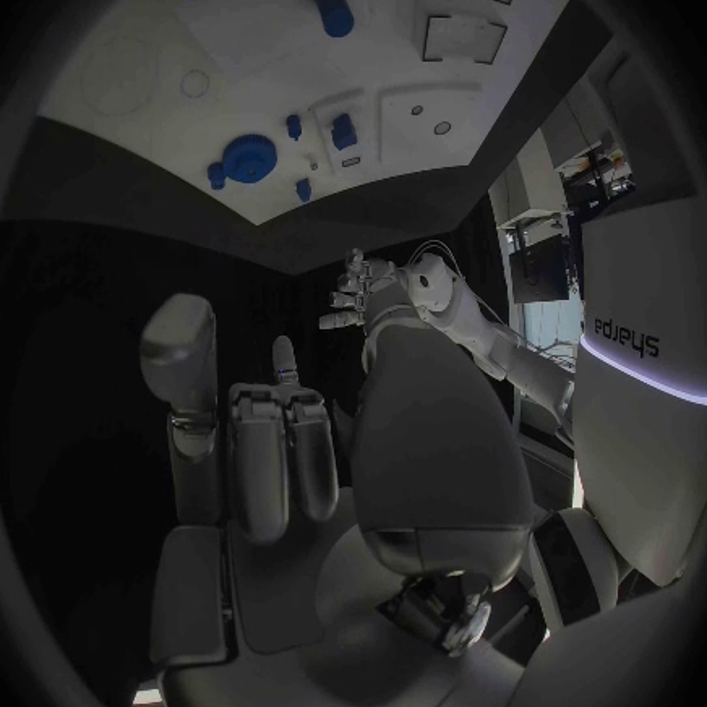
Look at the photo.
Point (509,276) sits 138 centimetres from the camera.
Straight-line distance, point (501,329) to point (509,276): 129 centimetres.
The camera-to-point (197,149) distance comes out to 15 centimetres.
